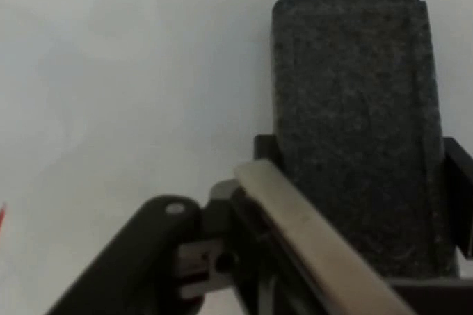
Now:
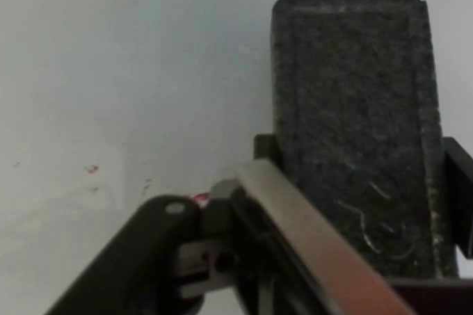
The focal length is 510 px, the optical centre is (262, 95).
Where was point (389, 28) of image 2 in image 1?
moved
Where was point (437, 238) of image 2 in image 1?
moved
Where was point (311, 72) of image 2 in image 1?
moved
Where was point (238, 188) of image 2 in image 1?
on the gripper
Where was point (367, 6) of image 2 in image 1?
moved
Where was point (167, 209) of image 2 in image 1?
on the gripper
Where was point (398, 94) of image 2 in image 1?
moved
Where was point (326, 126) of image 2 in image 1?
moved
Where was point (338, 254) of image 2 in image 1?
on the gripper
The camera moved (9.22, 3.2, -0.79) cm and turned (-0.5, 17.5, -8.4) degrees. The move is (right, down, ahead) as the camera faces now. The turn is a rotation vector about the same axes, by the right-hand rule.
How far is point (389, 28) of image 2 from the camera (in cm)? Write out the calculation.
Same point in image 1: it moved, so can't triangulate
Estimated depth ≈ 15.6 cm
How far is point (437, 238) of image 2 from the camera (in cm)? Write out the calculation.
Same point in image 1: it moved, so can't triangulate
Estimated depth ≈ 13.9 cm
